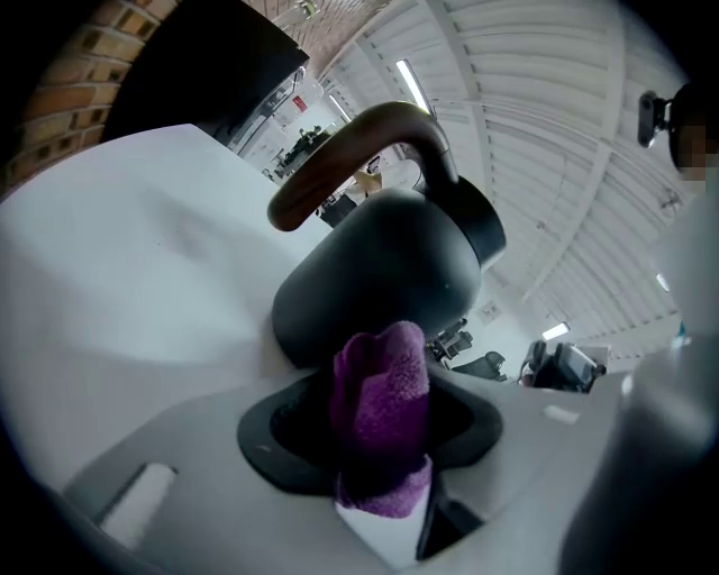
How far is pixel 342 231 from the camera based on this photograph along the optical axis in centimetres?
12.2

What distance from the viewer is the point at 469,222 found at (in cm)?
9.8

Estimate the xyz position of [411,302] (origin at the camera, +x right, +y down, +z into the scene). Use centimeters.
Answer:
(3.0, 1.2, 10.0)

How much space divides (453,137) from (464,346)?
403.8 cm

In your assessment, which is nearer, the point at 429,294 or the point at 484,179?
the point at 429,294

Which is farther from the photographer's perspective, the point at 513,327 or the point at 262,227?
the point at 513,327

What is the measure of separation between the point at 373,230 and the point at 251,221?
221 mm

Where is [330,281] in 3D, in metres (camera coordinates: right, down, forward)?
(-0.022, -0.002, 0.114)

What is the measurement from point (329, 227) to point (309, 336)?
1.702ft

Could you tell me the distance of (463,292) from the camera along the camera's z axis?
0.103m

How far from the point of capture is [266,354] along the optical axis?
0.126 m

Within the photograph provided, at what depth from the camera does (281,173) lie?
369.9 cm

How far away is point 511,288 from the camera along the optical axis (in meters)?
3.628

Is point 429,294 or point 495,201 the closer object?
point 429,294

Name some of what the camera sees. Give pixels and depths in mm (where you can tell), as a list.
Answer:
- cloth [382, 411]
- kettle [382, 270]: 100 mm

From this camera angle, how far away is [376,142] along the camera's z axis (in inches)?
2.83

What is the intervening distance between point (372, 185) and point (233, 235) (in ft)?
2.924

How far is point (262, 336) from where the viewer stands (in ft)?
0.439
